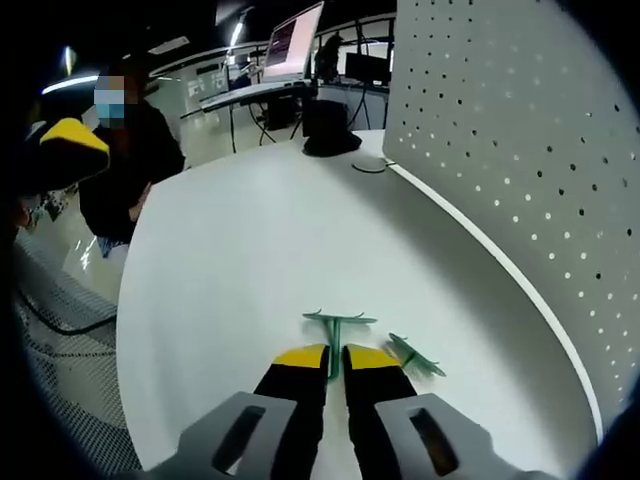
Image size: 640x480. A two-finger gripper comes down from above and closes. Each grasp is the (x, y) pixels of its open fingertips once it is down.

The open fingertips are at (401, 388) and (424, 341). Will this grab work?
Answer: Yes

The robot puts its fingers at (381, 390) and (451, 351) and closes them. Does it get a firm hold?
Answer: Yes

